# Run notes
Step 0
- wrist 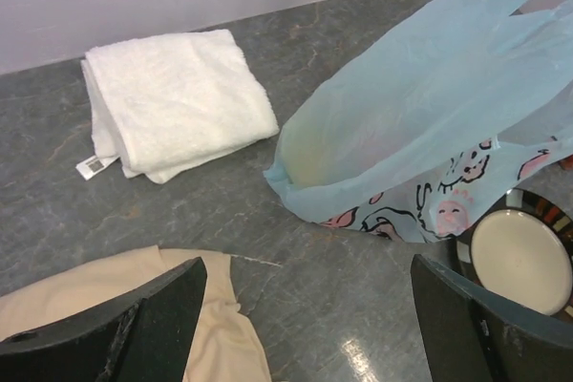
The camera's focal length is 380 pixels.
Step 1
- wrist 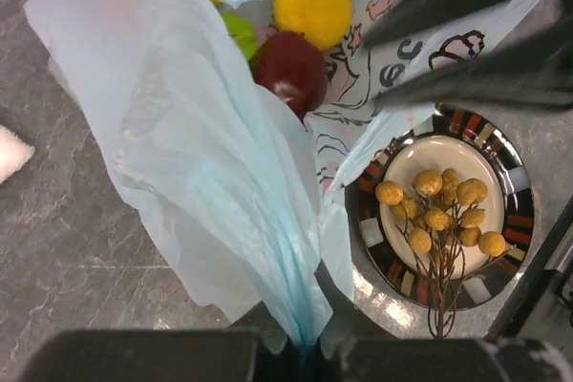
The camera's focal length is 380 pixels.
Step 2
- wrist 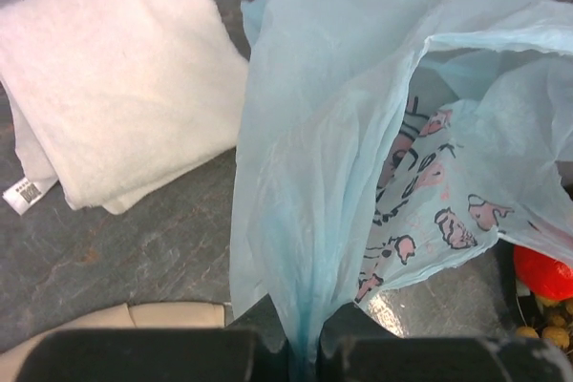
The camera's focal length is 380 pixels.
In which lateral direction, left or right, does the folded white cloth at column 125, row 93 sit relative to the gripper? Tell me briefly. Left, I think.
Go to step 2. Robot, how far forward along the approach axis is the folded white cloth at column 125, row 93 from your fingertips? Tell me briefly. The folded white cloth at column 125, row 93: 22.3 cm.
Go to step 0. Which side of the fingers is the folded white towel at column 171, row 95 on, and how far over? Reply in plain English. For the folded white towel at column 171, row 95: 18.2 cm to the left.
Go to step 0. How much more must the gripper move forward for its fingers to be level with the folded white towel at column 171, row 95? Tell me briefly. Close to 35.5 cm.
